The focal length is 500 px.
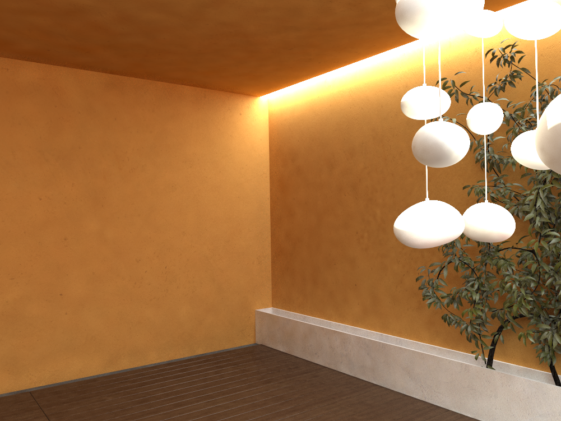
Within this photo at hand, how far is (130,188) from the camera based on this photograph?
5.13 metres

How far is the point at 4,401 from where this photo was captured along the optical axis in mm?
4188

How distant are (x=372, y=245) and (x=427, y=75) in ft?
5.34

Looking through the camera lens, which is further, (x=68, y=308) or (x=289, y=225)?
(x=289, y=225)

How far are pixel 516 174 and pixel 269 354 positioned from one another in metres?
3.18

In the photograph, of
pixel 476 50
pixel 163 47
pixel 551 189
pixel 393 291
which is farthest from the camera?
pixel 393 291

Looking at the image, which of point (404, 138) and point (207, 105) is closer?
point (404, 138)

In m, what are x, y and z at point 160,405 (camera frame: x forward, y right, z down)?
(4.03, -0.98, 1.58)

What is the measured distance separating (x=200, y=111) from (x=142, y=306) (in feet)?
7.31

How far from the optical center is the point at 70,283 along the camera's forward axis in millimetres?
4769

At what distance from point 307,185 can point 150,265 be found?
6.30ft

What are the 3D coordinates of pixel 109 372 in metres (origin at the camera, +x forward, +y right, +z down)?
(4.97, -1.71, 1.62)

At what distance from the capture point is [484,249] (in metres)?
3.40

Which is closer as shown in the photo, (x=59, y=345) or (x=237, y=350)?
(x=59, y=345)

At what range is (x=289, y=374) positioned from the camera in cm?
477

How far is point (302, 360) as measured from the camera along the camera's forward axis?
5208 millimetres

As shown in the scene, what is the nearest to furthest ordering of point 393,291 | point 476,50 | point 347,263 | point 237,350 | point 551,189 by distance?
1. point 551,189
2. point 476,50
3. point 393,291
4. point 347,263
5. point 237,350

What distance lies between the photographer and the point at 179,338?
17.8 feet

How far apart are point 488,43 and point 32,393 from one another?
15.7 feet

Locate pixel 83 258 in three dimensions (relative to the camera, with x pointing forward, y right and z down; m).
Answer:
(4.84, -1.92, 0.47)

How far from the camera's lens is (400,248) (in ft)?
14.9

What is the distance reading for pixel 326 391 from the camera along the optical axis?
4286 mm

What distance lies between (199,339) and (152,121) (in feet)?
8.04
